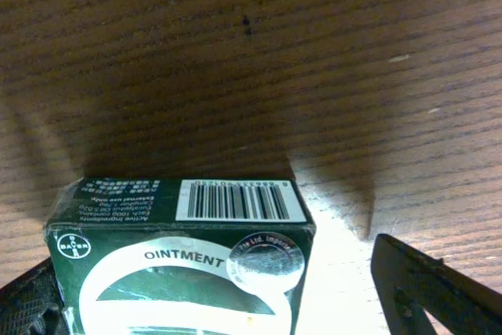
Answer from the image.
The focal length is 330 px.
<question>What horizontal-and-vertical displacement aligns the gripper with the green packet?</question>
<answer>left 1 centimetre / up 2 centimetres</answer>
<question>Can you tell how far the green packet is from the camera?</question>
<answer>8 centimetres</answer>
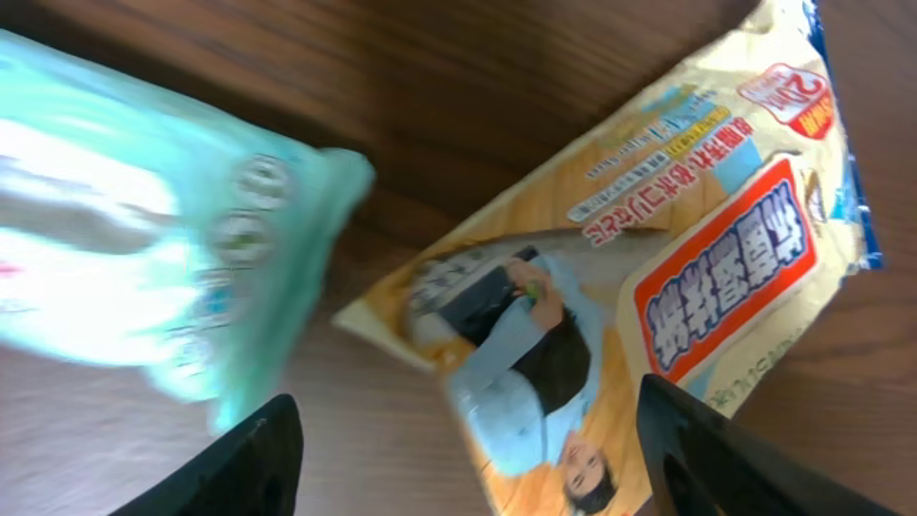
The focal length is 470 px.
<question>What horizontal-and-vertical displacement aligns the gripper with the bag at pixel (656, 260)?</question>
<answer>right 6 centimetres / up 2 centimetres</answer>
<question>Can you tell how far the bag at pixel (656, 260) is from the camera?</question>
<answer>13 centimetres</answer>
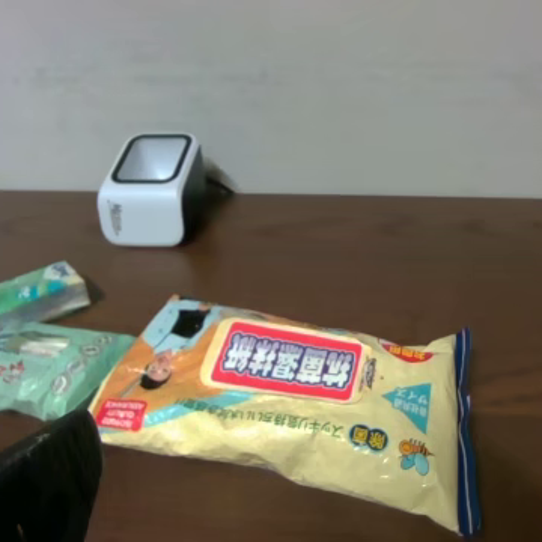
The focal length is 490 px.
<question>Can you tell how far the yellow bag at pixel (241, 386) is from the camera?</question>
<answer>27 centimetres</answer>
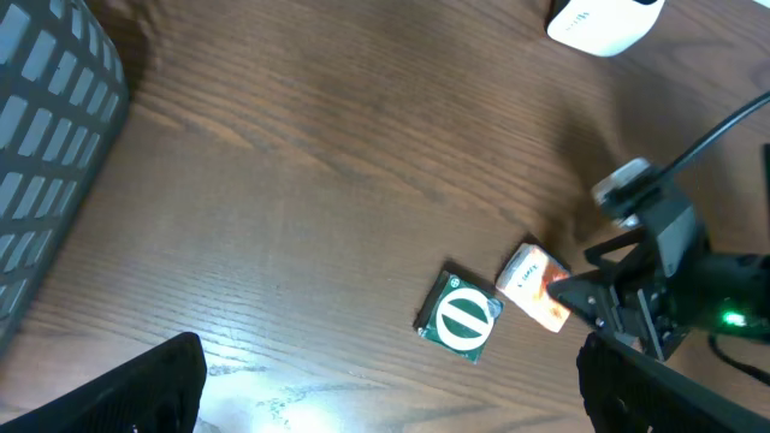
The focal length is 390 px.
<question>Can you tell how far the green packet is from the camera?</question>
<answer>35 centimetres</answer>
